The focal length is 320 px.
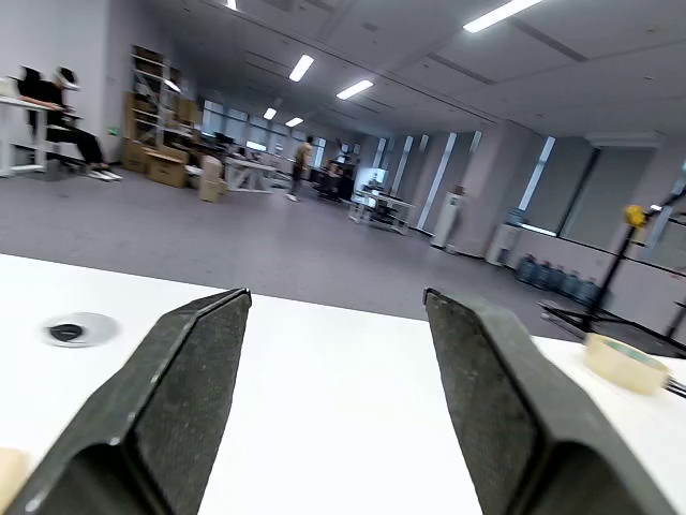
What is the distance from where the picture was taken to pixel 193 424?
0.216 feet

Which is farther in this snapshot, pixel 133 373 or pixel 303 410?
pixel 303 410

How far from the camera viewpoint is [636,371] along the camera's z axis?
1.642ft

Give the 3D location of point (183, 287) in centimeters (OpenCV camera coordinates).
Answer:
(-19.6, 1.1, 41.1)

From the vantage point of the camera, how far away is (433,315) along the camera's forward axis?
0.296 feet

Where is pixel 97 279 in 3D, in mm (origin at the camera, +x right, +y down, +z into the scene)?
(-278, 2, 374)

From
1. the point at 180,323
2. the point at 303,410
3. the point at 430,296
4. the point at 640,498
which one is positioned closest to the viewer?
the point at 640,498

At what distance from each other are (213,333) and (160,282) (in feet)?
1.256

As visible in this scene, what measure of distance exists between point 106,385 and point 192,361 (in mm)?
15

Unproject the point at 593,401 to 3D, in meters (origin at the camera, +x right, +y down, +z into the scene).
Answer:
(0.042, 0.021, 0.054)

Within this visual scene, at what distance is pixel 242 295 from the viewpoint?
0.313ft

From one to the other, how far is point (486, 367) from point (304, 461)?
0.204 metres

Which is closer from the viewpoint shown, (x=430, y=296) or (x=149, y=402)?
(x=149, y=402)

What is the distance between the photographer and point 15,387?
0.715 feet

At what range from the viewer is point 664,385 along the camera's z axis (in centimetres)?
55.1

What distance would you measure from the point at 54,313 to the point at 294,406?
23.9 cm

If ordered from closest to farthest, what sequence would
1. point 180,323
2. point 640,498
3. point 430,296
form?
point 640,498, point 180,323, point 430,296

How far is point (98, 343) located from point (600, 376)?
0.676 m

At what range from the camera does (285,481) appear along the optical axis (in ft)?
0.688

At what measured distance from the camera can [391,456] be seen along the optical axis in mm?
252

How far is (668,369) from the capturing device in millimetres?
507

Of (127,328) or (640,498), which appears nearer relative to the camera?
(640,498)

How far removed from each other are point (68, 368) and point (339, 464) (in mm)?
216
